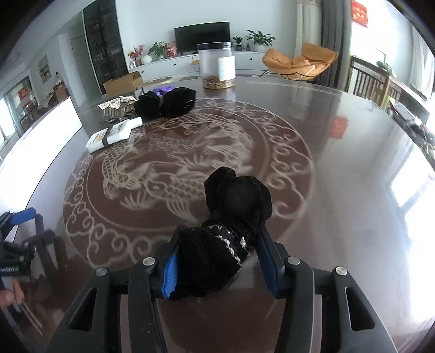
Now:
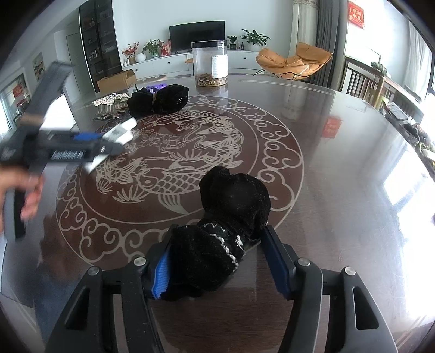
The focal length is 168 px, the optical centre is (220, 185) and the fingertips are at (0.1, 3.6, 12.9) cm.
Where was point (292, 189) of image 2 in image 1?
[302, 195]
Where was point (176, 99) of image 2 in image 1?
[183, 102]
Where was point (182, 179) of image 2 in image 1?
[191, 185]
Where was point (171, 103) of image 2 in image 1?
[178, 106]
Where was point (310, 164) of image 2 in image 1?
[318, 167]
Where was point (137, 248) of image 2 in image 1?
[145, 255]
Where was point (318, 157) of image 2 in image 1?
[326, 159]
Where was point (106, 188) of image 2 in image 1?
[113, 193]
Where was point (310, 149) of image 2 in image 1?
[317, 151]
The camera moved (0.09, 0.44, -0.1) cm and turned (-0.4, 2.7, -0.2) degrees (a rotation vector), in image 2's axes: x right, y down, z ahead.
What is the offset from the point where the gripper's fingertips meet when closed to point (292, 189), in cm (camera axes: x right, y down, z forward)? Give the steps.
Match in image 1: (302, 195)
Lens distortion: small
With the camera's turn undone = (302, 195) rotated by (0.4, -2.7, 0.2) degrees = (292, 194)
Parallax in y = 194 − 189 = 5 px, too small to triangulate
Depth ≈ 15.5 cm
Right of the camera ≈ 7.2 cm
Down from the camera ≈ 0.3 cm
Offset = (right, down, depth) − fingertips = (7.2, 0.3, 15.5) − (0.1, 3.6, 12.9) = (7.1, -3.3, 2.6) cm
If I closed now, would that point be between the fingertips? no
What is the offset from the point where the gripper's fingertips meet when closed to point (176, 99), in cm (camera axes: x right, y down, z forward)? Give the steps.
Match in image 1: (183, 102)
Lens distortion: too large to triangulate
Depth ≈ 24.2 cm
Right of the camera ≈ -7.2 cm
Down from the camera ≈ -14.2 cm
Offset = (right, down, depth) − fingertips = (-7.2, -14.2, 24.2) − (0.1, 3.6, 12.9) = (-7.3, -17.8, 11.3) cm
If I closed now, would that point be between the fingertips? no
